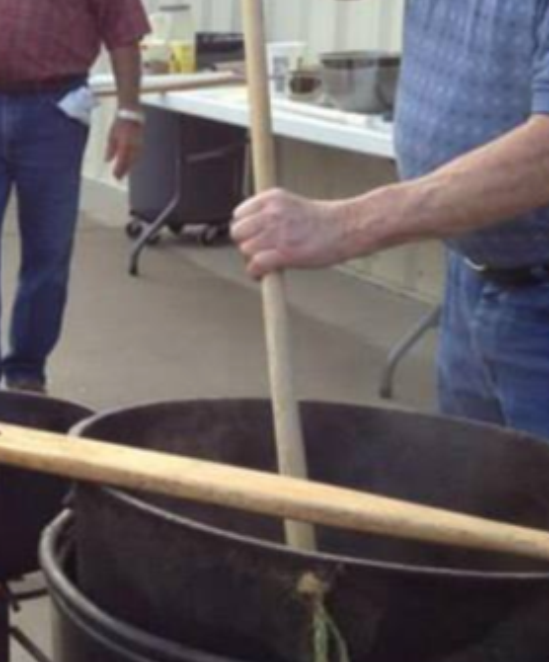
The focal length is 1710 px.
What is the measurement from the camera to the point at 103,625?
1808 mm

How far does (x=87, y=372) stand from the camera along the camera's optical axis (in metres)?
6.15

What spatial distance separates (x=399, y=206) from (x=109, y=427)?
458mm

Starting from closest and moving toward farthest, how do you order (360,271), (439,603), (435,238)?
(439,603), (435,238), (360,271)

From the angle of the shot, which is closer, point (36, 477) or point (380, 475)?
point (380, 475)

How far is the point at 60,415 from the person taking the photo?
334cm

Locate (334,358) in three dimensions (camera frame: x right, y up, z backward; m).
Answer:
(0.23, -0.10, -6.50)

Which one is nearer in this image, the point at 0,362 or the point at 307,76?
the point at 0,362

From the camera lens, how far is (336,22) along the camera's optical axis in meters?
7.76

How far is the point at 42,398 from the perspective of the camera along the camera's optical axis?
3343mm

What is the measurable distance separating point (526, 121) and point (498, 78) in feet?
0.27

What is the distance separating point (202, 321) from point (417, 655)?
211 inches

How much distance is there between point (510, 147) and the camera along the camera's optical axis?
7.06 feet

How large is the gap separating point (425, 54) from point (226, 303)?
4840 millimetres

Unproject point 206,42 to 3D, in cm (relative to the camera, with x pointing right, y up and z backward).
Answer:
(-32, 136, -806)

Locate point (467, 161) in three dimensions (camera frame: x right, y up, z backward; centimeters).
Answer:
(24, 21, -216)

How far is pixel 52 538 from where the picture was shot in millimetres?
2062

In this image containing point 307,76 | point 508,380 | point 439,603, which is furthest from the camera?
point 307,76

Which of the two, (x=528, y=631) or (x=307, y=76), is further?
(x=307, y=76)

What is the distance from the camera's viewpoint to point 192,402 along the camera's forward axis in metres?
2.31

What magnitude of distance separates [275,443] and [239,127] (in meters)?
5.66

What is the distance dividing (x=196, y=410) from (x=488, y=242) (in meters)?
0.53

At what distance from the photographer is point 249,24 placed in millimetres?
2363
